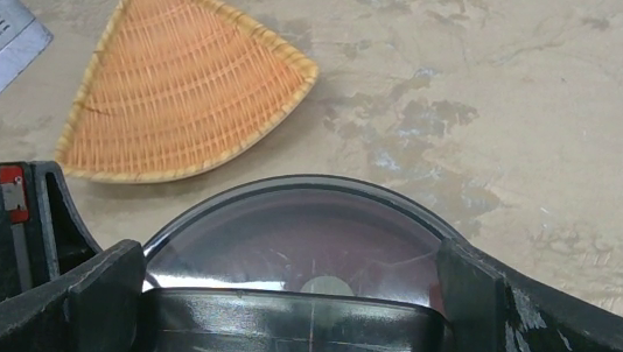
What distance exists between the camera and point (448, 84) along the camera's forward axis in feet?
1.480

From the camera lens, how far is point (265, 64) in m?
0.457

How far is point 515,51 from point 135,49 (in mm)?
355

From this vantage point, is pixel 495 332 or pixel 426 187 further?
pixel 426 187

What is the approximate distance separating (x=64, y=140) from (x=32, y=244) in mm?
277

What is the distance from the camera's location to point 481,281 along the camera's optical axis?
12.2 cm

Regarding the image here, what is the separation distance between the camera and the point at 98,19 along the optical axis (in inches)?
23.01

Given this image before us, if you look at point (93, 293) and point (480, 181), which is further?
point (480, 181)

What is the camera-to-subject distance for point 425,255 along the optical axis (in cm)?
16.5

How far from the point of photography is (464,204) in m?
0.379

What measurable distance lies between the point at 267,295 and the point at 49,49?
0.548 meters

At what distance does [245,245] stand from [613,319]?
116 mm

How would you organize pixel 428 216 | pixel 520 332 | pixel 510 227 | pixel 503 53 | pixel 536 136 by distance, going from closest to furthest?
pixel 520 332 < pixel 428 216 < pixel 510 227 < pixel 536 136 < pixel 503 53

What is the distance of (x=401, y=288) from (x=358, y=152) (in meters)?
0.265

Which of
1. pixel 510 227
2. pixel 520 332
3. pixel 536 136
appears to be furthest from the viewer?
pixel 536 136

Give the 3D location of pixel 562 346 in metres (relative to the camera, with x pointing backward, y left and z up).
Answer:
(-0.086, -0.042, -0.029)

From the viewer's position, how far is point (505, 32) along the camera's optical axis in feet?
1.578

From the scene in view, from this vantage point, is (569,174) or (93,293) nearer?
(93,293)

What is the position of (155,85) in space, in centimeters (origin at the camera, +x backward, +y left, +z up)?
(-47.2, 14.6, 8.5)

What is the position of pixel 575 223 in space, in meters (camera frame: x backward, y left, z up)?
(-0.360, -0.186, -0.033)

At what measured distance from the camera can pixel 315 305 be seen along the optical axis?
125mm

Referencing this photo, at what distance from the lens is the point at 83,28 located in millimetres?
577

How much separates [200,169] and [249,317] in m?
0.294
